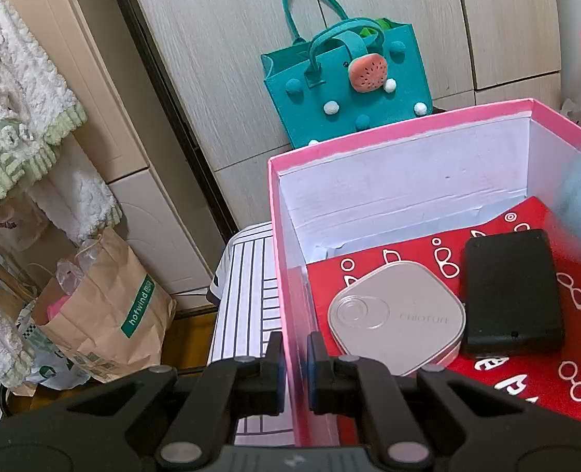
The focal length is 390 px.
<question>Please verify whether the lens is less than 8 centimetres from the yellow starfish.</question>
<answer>no yellow starfish in this image</answer>
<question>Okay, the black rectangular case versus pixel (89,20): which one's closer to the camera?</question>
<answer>black rectangular case</answer>
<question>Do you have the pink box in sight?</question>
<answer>yes</answer>
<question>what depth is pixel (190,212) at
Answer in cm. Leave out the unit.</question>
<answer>114</answer>
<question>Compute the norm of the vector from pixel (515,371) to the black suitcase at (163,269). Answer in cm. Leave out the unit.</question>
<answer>no black suitcase in view</answer>
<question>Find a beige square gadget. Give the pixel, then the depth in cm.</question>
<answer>(396,317), 22 centimetres</answer>
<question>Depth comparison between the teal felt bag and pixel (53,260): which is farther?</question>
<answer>pixel (53,260)</answer>
